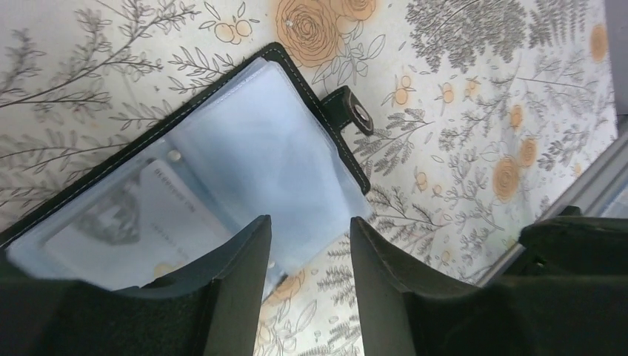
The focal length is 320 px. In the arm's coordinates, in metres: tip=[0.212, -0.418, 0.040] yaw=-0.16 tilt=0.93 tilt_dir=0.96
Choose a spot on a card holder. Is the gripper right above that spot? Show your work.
Card holder: pixel (162, 161)
Going straight down, the gripper lands at: (288, 213)
Error right in the image ~ -0.060 m
Error up in the image ~ 0.028 m
Image right, in the arm's axes = (cos(yaw), sin(yaw)) = (cos(-0.16), sin(-0.16)) = (0.987, -0.159)
Image up, in the arm's axes = (-sin(yaw), cos(yaw)) = (0.159, 0.987)
Move = error right * image right + error up * image up = -0.060 * (0.987, -0.159) + 0.028 * (0.159, 0.987) = (-0.055, 0.037) m
Goal = tip + move = (0.212, -0.418) + (-0.055, 0.037) = (0.157, -0.381) m
Distance to move = sqrt((-0.055)**2 + 0.037**2) = 0.066 m
Lined up (within 0.02 m)? 0.066 >= 0.02, so no
